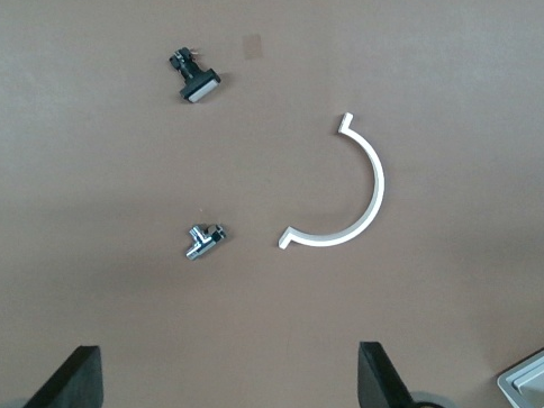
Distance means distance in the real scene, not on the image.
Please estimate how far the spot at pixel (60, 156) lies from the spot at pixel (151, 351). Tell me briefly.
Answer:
The distance is about 299 mm.
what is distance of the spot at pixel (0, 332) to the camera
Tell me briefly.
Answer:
Roughly 618 mm.
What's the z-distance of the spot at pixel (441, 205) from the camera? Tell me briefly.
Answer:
580 mm, roughly.
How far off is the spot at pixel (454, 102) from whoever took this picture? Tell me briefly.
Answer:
Roughly 555 mm.
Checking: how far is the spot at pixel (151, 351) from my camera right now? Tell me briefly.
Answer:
622 mm from the camera.
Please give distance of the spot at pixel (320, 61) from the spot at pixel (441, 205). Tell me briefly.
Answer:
approx 245 mm
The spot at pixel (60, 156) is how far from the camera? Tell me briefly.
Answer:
That's 571 mm.
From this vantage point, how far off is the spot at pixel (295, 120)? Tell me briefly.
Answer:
Its depth is about 560 mm.
